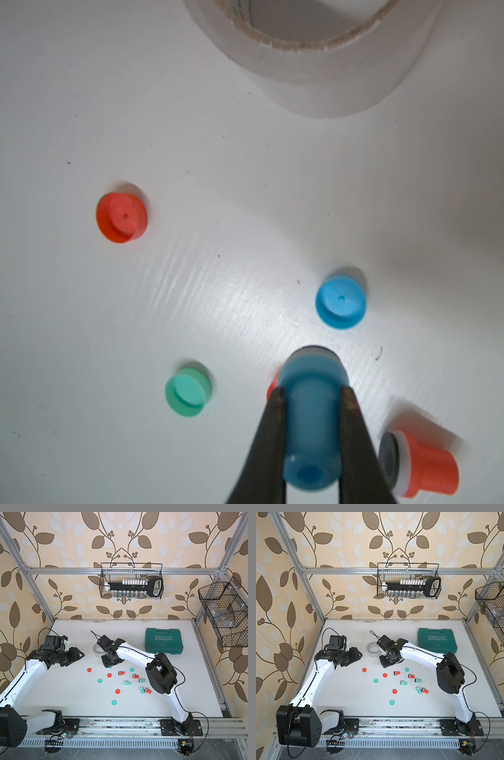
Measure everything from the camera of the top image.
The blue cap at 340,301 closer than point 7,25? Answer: Yep
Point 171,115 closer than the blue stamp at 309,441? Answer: Nope
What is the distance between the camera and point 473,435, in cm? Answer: Around 13.5 cm
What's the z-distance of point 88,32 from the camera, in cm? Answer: Around 17.0 cm
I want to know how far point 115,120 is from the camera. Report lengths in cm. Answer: Around 17.4 cm
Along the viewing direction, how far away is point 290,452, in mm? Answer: Around 68 mm
